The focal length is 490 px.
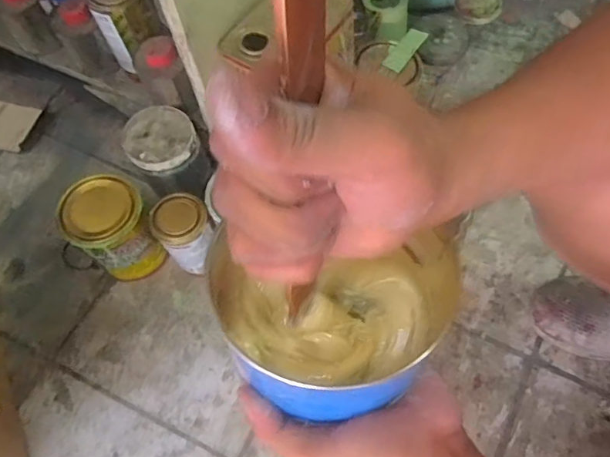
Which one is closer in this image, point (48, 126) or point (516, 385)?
point (516, 385)

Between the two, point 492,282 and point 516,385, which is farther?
point 492,282

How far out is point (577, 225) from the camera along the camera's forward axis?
0.34 m

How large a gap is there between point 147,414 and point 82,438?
0.282 feet

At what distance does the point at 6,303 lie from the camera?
0.78 metres

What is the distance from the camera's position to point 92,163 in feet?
2.87

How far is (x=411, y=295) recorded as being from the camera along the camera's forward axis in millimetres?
276

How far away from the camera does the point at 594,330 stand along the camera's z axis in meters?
0.62

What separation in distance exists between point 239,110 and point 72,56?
30.05 inches

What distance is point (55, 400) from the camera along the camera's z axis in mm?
705

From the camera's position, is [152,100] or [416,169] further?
[152,100]

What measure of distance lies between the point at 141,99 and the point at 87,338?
1.170 ft

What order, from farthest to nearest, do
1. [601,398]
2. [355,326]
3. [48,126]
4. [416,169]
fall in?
[48,126] → [601,398] → [355,326] → [416,169]

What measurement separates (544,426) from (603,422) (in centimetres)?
8.2

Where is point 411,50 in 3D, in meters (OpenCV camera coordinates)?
(0.165, -0.269, 0.750)

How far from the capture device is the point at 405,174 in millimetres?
155

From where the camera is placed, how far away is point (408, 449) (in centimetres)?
26.3

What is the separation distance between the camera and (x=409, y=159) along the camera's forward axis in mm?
155

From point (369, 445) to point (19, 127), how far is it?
0.88 meters

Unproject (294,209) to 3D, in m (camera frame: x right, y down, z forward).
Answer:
(-0.003, -0.006, 0.167)

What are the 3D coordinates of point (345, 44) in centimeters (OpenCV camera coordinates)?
(5.7, -24.4, 66.7)

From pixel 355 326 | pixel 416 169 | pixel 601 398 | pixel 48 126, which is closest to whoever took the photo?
pixel 416 169

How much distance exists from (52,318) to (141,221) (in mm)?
228
